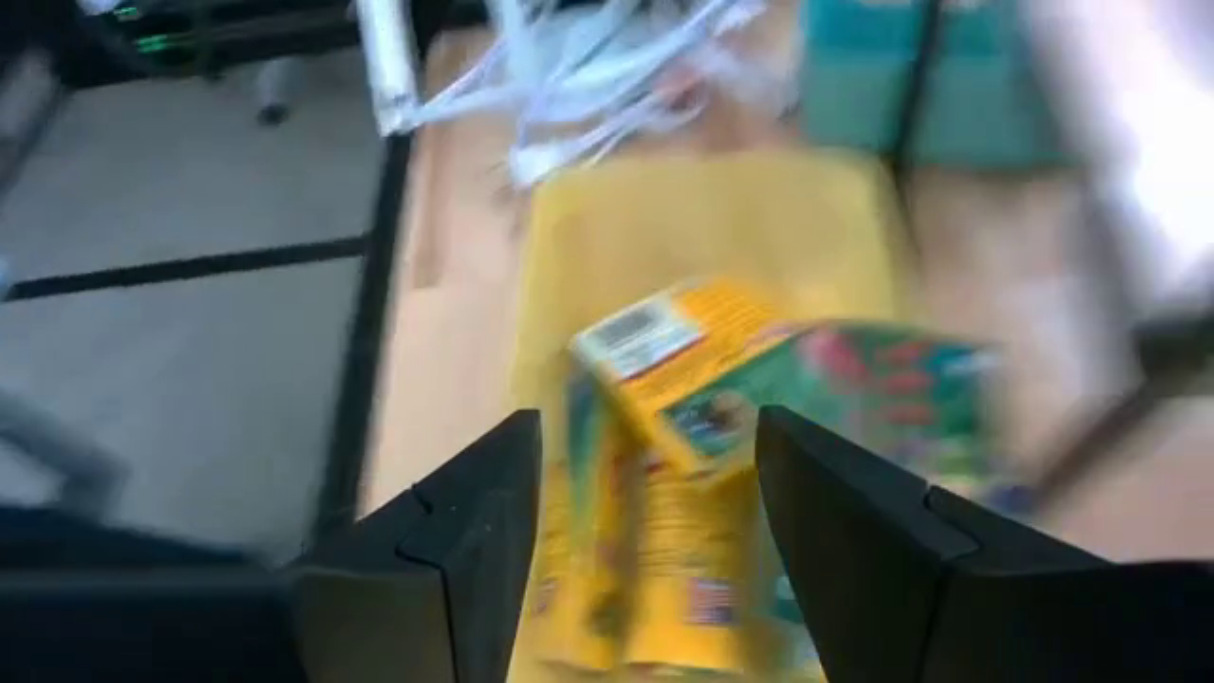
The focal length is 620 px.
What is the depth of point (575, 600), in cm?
18.4
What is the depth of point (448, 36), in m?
0.412
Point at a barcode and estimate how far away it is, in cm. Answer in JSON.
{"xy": [621, 329], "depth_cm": 24.9}
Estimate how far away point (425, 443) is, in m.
0.252
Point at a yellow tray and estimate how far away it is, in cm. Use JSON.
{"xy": [772, 217], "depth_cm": 25.2}
